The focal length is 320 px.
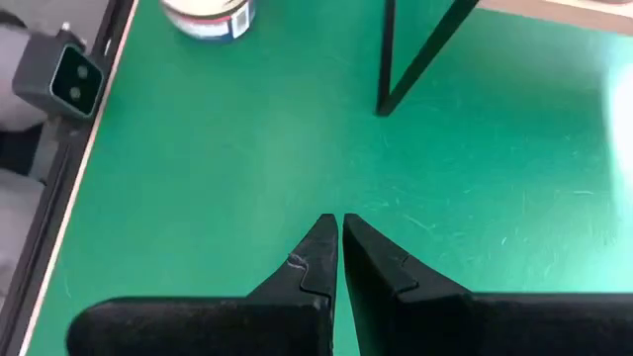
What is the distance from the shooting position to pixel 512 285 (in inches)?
10.49

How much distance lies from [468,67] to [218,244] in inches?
11.23

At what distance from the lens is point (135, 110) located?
0.270m

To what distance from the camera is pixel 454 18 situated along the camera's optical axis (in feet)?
0.547

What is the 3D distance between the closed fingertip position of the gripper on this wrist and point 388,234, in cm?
16.8

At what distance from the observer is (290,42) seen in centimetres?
30.1

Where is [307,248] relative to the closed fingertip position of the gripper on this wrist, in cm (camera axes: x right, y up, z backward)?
(-1.2, 0.1, 3.2)

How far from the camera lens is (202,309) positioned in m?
0.035

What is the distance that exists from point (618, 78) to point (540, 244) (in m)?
0.206

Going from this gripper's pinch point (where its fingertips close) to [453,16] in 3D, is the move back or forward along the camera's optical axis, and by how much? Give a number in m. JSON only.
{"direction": "forward", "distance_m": 0.057}

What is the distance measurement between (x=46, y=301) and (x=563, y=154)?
449mm

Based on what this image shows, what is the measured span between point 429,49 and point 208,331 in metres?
0.201

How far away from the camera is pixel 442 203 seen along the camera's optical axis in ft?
0.912

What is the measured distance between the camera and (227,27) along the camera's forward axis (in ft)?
0.891

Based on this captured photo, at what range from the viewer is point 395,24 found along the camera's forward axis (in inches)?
12.51

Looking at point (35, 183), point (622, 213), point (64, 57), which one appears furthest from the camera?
point (622, 213)

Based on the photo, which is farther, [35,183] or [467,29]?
[467,29]

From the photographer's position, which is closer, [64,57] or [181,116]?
[64,57]

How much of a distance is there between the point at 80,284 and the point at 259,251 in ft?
0.433

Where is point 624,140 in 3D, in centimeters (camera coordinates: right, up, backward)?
(30.4, 3.5, -31.2)

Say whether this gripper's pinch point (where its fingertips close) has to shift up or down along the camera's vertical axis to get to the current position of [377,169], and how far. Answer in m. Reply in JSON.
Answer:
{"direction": "up", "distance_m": 0.024}

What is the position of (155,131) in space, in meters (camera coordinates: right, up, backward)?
(-0.133, 0.038, -0.268)

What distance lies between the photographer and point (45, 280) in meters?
0.233

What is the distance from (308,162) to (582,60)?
0.309 meters

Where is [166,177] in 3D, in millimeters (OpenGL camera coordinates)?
(-120, -1, -259)

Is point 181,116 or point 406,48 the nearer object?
point 181,116

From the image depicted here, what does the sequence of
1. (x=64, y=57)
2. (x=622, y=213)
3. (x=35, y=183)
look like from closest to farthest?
(x=64, y=57)
(x=35, y=183)
(x=622, y=213)
